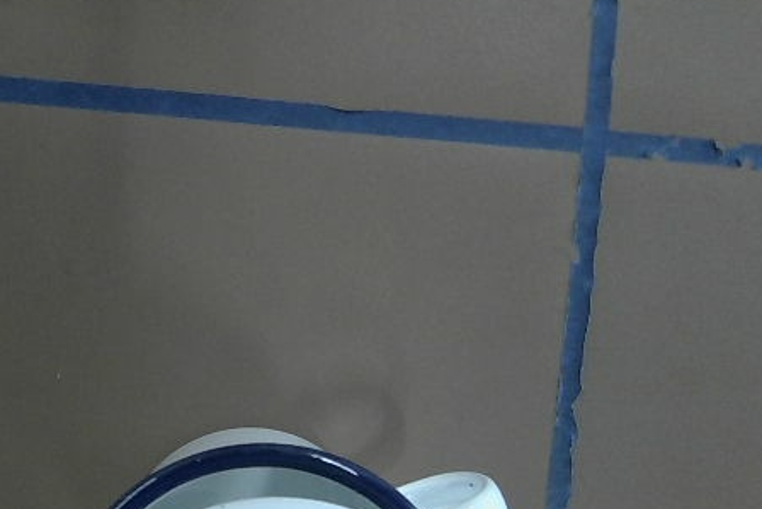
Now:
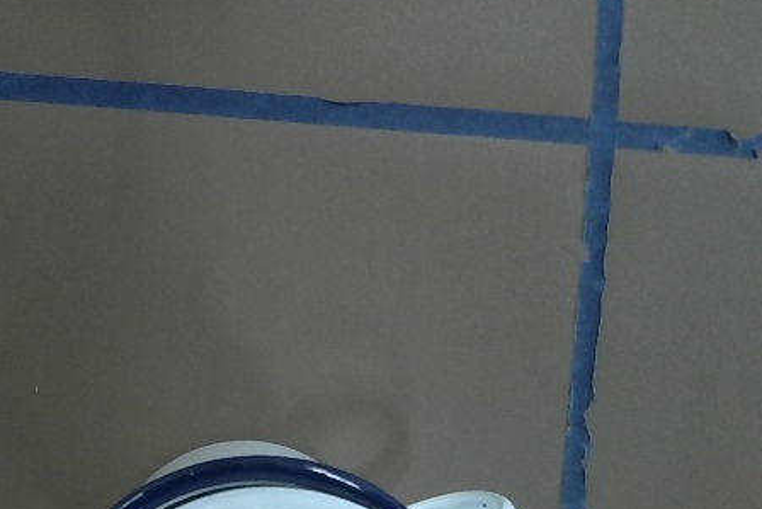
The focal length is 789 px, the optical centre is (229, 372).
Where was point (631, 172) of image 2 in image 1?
[621, 179]
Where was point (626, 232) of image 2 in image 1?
[615, 235]
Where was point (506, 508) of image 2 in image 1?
[489, 486]
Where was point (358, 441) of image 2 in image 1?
[358, 429]
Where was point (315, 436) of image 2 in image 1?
[317, 422]
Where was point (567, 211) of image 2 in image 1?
[559, 215]
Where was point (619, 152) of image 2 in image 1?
[610, 159]
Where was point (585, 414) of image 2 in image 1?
[573, 405]
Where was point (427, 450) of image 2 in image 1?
[424, 438]
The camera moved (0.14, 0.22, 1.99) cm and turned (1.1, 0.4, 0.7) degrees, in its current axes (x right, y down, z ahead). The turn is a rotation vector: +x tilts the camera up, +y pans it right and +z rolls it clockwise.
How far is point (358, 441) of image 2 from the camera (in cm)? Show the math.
Match in image 1: (358, 429)
Lens distortion: small
With the camera's turn undone = (358, 429) rotated by (-1.1, -0.4, -0.7) degrees = (353, 443)
Parallax in x = 353 - 358 = -5 px, too small to triangulate
Depth by eye ≈ 29.1 cm
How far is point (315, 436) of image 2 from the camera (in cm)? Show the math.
Match in image 1: (317, 422)
Lens distortion: small
With the camera's turn undone = (317, 422) rotated by (-1.1, -0.4, -0.7) degrees = (312, 436)
Parallax in x = 312 - 315 = -3 px, too small to triangulate
Depth by eye ≈ 29.1 cm
